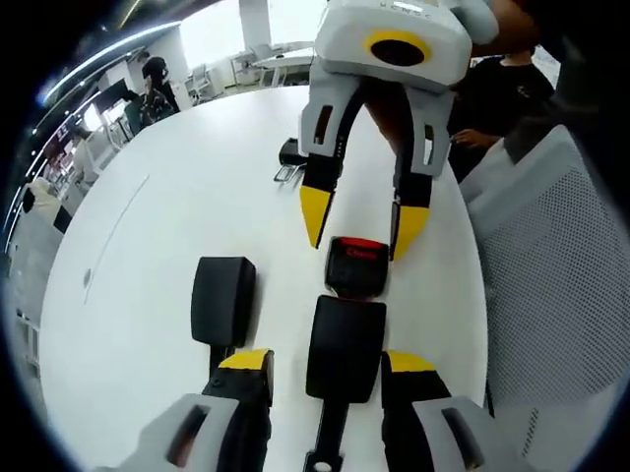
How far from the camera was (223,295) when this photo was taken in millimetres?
143

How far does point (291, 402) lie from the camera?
127mm

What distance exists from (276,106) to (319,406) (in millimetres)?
527

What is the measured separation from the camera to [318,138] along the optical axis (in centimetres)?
12.0

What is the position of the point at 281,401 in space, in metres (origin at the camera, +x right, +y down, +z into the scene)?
(-0.034, 0.115, 0.127)

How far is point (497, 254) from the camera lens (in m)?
0.18

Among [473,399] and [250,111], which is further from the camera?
[250,111]

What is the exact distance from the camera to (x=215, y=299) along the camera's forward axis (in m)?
0.14

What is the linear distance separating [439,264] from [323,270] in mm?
112

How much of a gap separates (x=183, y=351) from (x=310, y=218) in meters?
0.17

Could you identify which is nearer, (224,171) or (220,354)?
(220,354)

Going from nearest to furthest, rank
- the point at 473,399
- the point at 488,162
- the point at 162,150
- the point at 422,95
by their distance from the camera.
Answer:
the point at 422,95 < the point at 473,399 < the point at 488,162 < the point at 162,150

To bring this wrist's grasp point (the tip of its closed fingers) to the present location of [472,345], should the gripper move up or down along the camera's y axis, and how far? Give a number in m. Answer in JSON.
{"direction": "down", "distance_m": 0.026}

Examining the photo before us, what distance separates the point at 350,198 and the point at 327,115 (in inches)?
4.56

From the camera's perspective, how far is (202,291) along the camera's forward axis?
144 mm

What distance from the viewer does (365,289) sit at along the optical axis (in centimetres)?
15.3

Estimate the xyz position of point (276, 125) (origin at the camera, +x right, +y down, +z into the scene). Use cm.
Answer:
(-9.1, -23.2, 32.4)

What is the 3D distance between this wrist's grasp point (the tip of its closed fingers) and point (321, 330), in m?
0.02

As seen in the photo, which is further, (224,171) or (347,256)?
(224,171)

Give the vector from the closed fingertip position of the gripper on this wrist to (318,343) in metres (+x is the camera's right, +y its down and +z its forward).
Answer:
(-0.008, 0.001, 0.010)

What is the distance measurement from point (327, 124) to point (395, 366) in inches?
5.70

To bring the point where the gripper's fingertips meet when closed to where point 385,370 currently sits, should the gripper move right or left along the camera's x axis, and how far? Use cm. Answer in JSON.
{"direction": "right", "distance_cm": 2.6}

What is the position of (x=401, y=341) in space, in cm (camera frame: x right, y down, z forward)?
(6.0, 7.2, 14.8)

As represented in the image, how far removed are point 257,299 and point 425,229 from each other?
0.18 m

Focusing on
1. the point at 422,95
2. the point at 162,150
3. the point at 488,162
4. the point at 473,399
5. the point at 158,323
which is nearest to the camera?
the point at 422,95

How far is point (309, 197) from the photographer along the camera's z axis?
13.5 centimetres

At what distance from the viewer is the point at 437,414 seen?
4.3 cm
